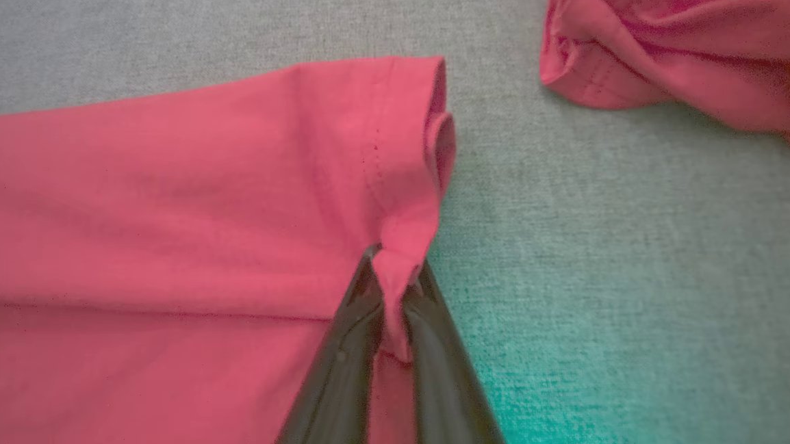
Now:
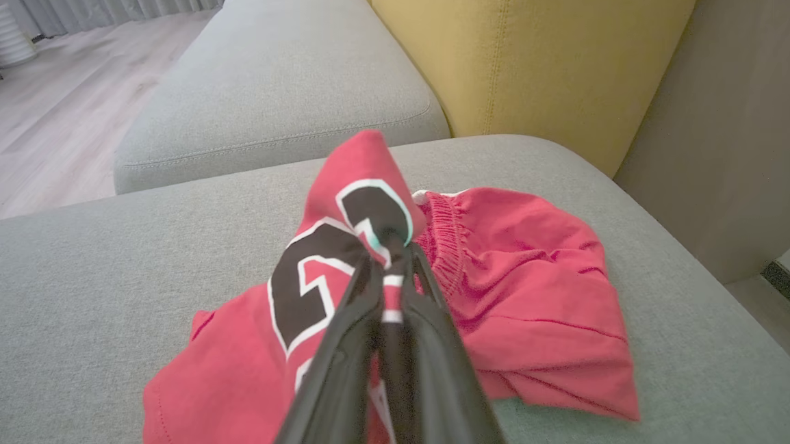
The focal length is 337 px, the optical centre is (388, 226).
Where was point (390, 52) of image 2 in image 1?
out of view
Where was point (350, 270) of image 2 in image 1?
moved
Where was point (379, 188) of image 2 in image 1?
moved
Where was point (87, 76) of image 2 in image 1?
out of view
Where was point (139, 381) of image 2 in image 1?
[169, 66]
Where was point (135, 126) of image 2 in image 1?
out of view
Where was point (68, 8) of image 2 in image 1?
out of view
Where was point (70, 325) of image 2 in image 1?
[71, 9]
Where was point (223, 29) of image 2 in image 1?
out of view
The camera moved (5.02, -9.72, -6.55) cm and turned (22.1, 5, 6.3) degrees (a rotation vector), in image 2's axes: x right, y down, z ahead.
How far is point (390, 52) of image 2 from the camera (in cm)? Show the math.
Match in image 1: out of view, so can't triangulate
Depth by eye ≈ 69.1 cm
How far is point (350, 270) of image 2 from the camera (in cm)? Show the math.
Match in image 1: it moved, so can't triangulate
Depth by eye ≈ 10.2 cm
